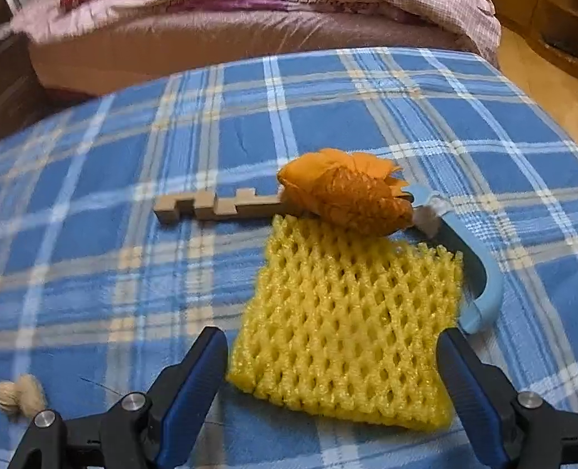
In camera coordinates, the point at (x=305, y=374) has a depth of 0.11 meters.
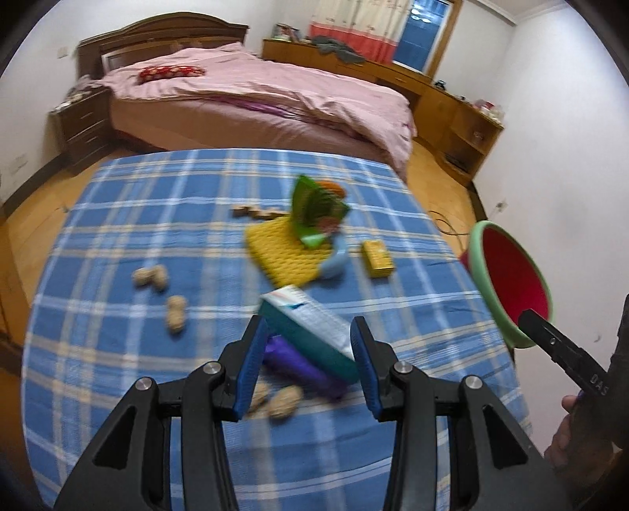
In camera coordinates, the point at (x=439, y=116) has a depth of 2.16 meters.
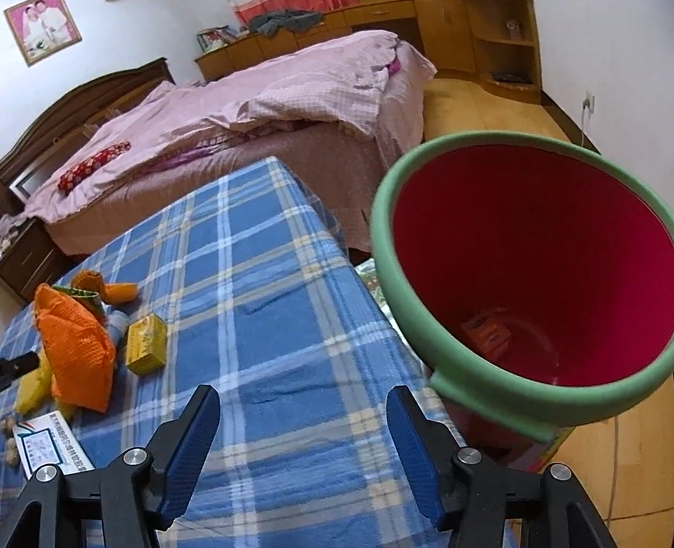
In camera coordinates, the point at (x=409, y=146) has a depth of 0.89 meters.
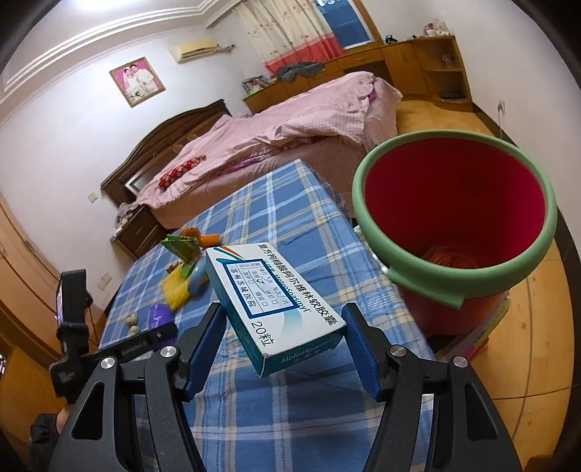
In camera coordinates, the point at (x=349, y=316) has a depth of 0.10 meters.
